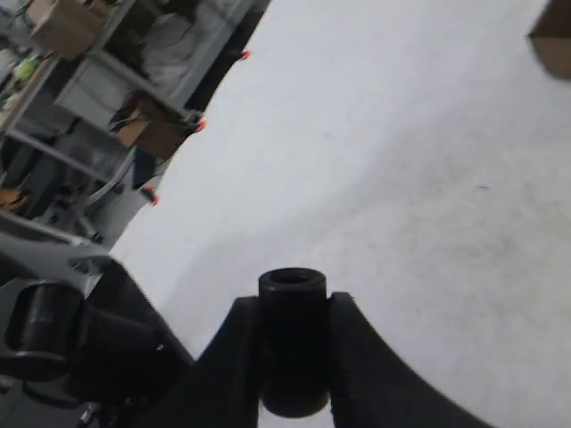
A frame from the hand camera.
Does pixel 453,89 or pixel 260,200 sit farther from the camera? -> pixel 260,200
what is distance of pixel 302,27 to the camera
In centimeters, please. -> 68.1 centimetres
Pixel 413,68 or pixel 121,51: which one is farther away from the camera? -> pixel 121,51
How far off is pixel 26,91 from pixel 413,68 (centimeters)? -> 243.4 centimetres
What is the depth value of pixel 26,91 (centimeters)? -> 233.2 centimetres
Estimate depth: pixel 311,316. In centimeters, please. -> 10.2 centimetres
